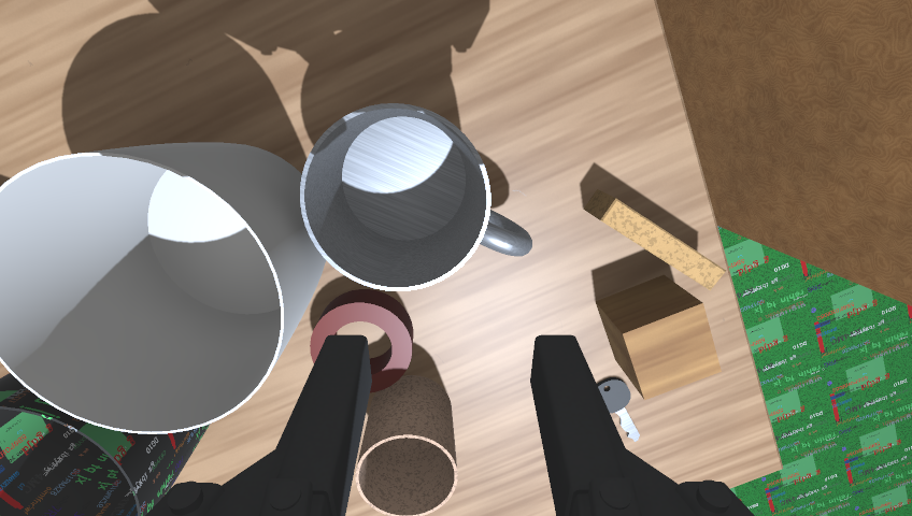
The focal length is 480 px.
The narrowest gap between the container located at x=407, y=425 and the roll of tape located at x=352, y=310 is 0.006 m.
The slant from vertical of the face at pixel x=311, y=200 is 3°.
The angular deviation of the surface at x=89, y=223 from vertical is 3°.
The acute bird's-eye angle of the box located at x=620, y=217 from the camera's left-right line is 32°.
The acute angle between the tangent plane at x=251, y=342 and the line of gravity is 3°.
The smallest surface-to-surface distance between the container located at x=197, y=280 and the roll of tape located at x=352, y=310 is 0.011 m.
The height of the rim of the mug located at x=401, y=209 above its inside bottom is 0.057 m.
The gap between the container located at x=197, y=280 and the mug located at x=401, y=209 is 0.005 m.
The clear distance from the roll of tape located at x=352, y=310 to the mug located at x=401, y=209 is 0.030 m.
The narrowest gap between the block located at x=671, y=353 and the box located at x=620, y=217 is 0.006 m.
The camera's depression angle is 72°.
